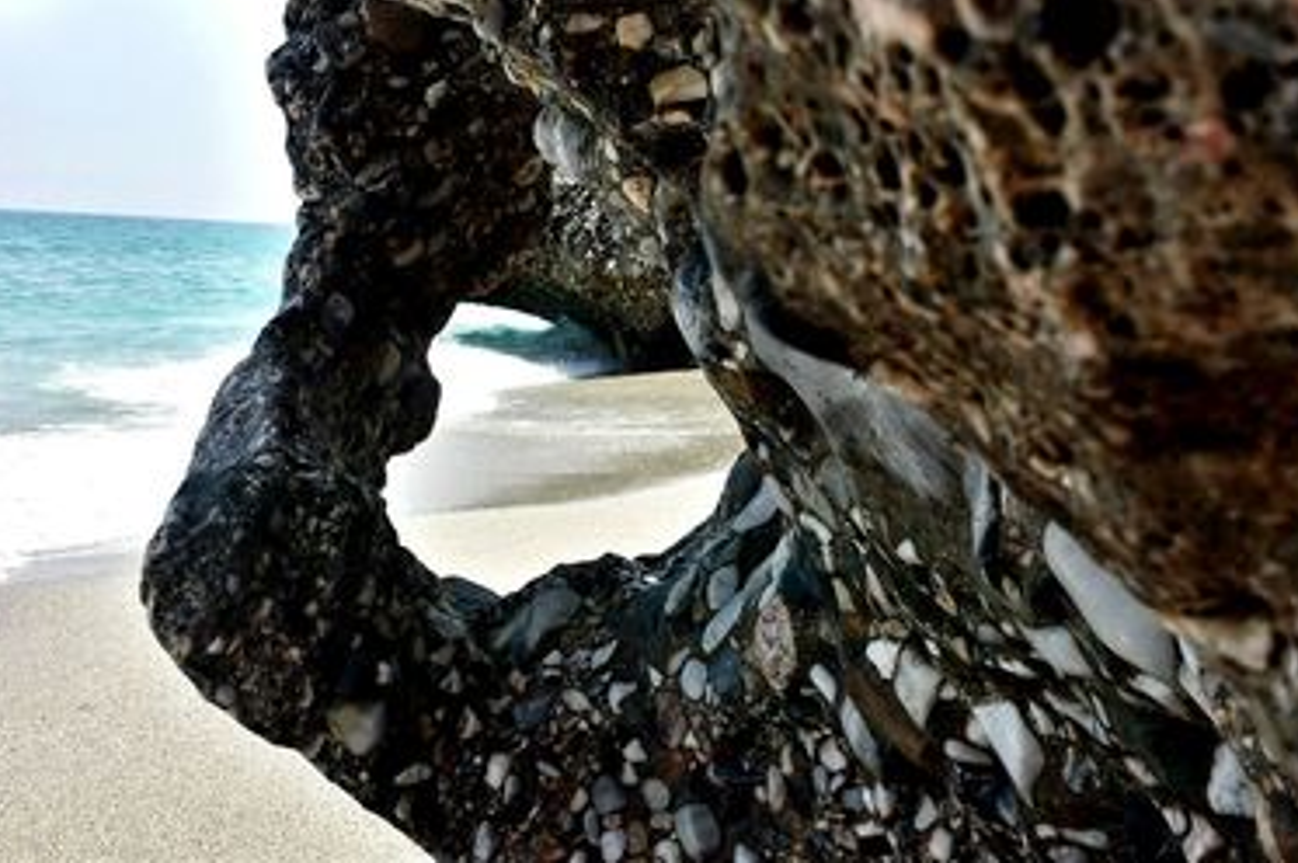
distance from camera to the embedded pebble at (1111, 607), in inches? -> The camera is 43.0 inches from the embedded pebble at (1111, 607).
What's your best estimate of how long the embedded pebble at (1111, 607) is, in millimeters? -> Probably 90 millimeters.
